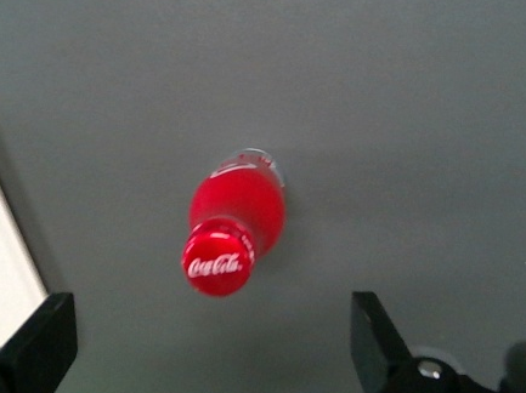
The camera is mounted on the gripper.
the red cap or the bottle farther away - The bottle
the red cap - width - 2.7 cm
